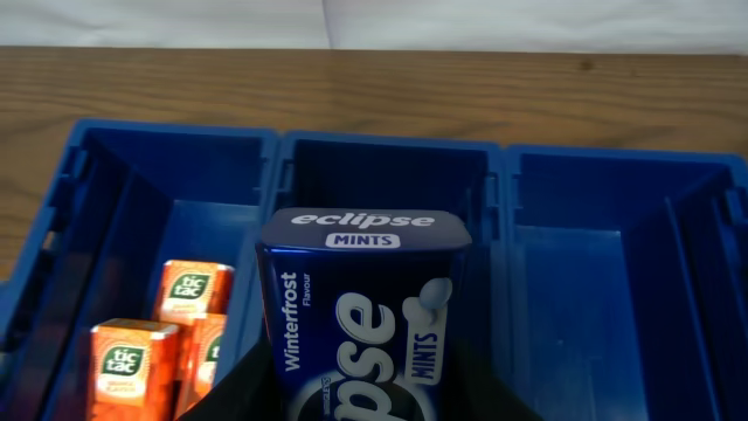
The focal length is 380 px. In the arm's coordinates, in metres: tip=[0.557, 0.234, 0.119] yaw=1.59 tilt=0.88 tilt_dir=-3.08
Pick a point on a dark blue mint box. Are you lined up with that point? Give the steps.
Dark blue mint box: pixel (364, 305)
Spot straight below the gripper: (373, 331)
Gap right in the picture ≈ 0.000 m
Gap up in the picture ≈ 0.001 m
Picture right, in the arm's axes = (cos(yaw), sin(yaw)) = (cos(1.59), sin(1.59)) = (-0.019, 1.000)
Picture up, in the arm's axes = (-sin(yaw), cos(yaw)) = (-1.000, -0.019)
Move = gap right · picture right + gap up · picture up = 0.000 · (-0.019, 1.000) + 0.001 · (-1.000, -0.019) = (-0.001, 0.000) m
Goal = tip + move = (0.557, 0.234) + (-0.001, 0.000) = (0.556, 0.234) m
Distance to move = √((-0.001)² + 0.000²) = 0.001 m
Lined up (within 0.02 m)? 0.001 < 0.02, so yes
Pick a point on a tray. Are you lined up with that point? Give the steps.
Tray: pixel (608, 235)
Spot straight below the gripper: (373, 331)
Gap right in the picture ≈ 0.133 m
Gap up in the picture ≈ 0.067 m
Picture right, in the arm's axes = (cos(yaw), sin(yaw)) = (cos(1.59), sin(1.59)) = (-0.019, 1.000)
Picture up, in the arm's axes = (-sin(yaw), cos(yaw)) = (-1.000, -0.019)
Move = gap right · picture right + gap up · picture up = 0.133 · (-0.019, 1.000) + 0.067 · (-1.000, -0.019) = (-0.070, 0.132) m
Goal = tip + move = (0.557, 0.234) + (-0.070, 0.132) = (0.487, 0.366) m
Distance to move = √((-0.070)² + 0.132²) = 0.149 m
Lined up (within 0.02 m)? 0.149 ≥ 0.02, so no
